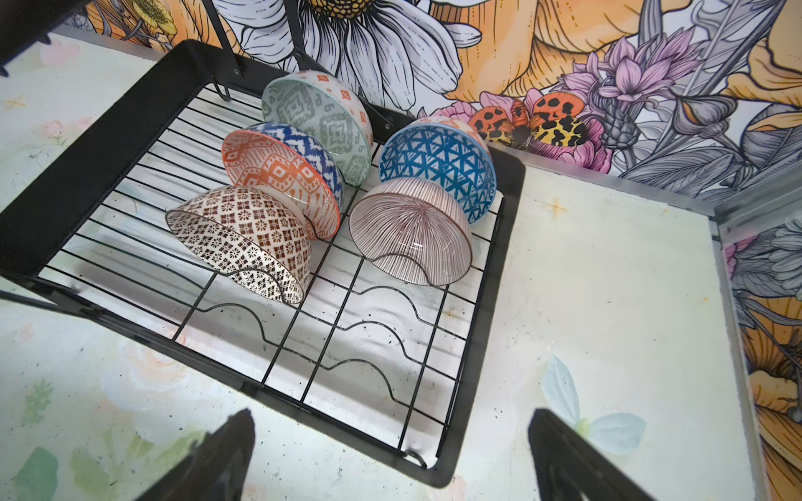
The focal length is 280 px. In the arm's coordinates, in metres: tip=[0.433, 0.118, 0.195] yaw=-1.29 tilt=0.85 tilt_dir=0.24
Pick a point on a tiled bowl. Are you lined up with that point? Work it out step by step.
Tiled bowl: pixel (407, 223)
Going straight down, the gripper lands at: (380, 401)
Error right in the image ≈ 0.026 m
Error up in the image ≈ 0.160 m
Image right, in the arm's axes = (cos(yaw), sin(yaw)) = (cos(-1.29), sin(-1.29)) = (0.277, -0.961)
Image up, in the arm's axes = (-sin(yaw), cos(yaw)) = (0.961, 0.277)
Move = error right · image right + error up · image up = 0.026 · (0.277, -0.961) + 0.160 · (0.961, 0.277) = (0.161, 0.019) m
Target = tip + move = (0.433, 0.118) + (0.161, 0.019) = (0.594, 0.137) m
Distance to move = √(0.161² + 0.019²) = 0.162 m
Lined up (within 0.02 m)? 0.162 ≥ 0.02, so no
